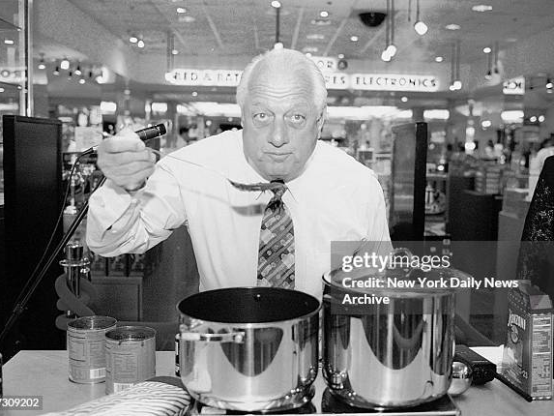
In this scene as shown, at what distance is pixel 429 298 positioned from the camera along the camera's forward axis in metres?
0.88

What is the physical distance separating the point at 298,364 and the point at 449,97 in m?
13.3

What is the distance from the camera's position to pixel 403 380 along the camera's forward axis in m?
0.90

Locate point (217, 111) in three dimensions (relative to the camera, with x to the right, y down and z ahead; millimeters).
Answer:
(-1399, -2245, 14470)

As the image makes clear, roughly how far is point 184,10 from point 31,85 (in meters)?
2.96

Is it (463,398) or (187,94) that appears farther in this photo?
(187,94)

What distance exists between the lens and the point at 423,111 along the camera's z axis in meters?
14.4

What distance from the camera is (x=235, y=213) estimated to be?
160 centimetres

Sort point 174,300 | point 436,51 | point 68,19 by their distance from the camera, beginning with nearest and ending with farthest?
point 174,300, point 68,19, point 436,51

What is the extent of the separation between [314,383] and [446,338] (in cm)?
23

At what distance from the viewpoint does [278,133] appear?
3.84 feet

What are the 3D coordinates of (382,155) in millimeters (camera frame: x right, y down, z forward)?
(1150, -575, 6765)

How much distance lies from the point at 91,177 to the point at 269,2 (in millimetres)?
3612

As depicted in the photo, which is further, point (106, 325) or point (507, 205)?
point (507, 205)

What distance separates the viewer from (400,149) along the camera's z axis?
274cm

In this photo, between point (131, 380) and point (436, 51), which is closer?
point (131, 380)

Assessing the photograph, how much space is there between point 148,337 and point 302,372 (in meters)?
0.41

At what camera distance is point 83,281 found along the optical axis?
1601 millimetres

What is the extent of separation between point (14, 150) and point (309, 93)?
1.66m

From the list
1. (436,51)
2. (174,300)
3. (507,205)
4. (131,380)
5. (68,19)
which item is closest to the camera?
(131,380)

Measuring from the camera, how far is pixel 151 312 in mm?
3659

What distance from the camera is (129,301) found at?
337cm

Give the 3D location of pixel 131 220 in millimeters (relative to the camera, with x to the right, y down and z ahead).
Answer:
(-288, 24, 1224)
